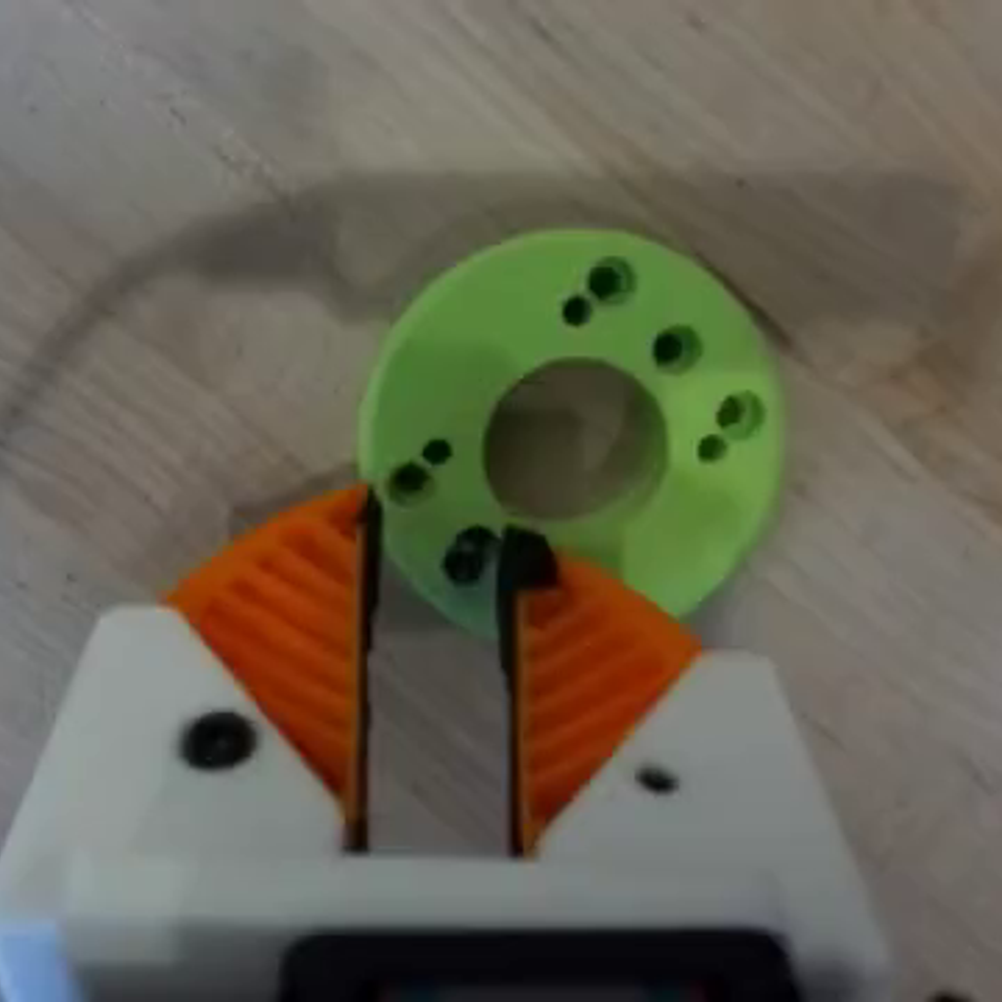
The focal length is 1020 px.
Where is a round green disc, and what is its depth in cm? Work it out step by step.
Pixel: (569, 296)
Edge pixels: (361, 444), (782, 408)
Size in pixels = sqrt((782 - 361)^2 + (444 - 408)^2) = 423 px
Actual size: about 8.6 cm
Distance = focal length * actual size / size in pixels = 1020 * 8.6 / 423 = 20.7 cm
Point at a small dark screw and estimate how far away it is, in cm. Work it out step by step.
Pixel: (218, 747)
Edge pixels: (182, 740), (254, 740)
Size in pixels = 254 - 182 = 72 px
Actual size: about 1.0 cm
Distance = focal length * actual size / size in pixels = 1020 * 1.0 / 72 = 14.2 cm
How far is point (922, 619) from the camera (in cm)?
23.7
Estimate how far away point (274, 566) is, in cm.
17.9
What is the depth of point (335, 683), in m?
0.16
